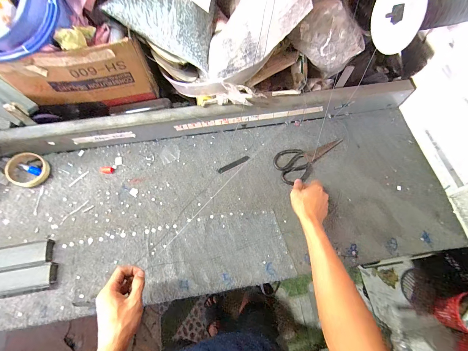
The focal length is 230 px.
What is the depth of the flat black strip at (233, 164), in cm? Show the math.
Edges: (217, 172), (249, 157)
Physical size across the view ~ 9.8 cm
Apparent size = sqrt((249 - 217)**2 + (172 - 157)**2) = 35 px
Depth = focal length * physical size / apparent size = 230 * 9.8 / 35 = 64.4 cm
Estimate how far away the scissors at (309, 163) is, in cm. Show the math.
Edges: (274, 155), (341, 142)
Physical size across the view ~ 18.8 cm
Apparent size = sqrt((341 - 274)**2 + (155 - 142)**2) = 68 px
Depth = focal length * physical size / apparent size = 230 * 18.8 / 68 = 63.6 cm
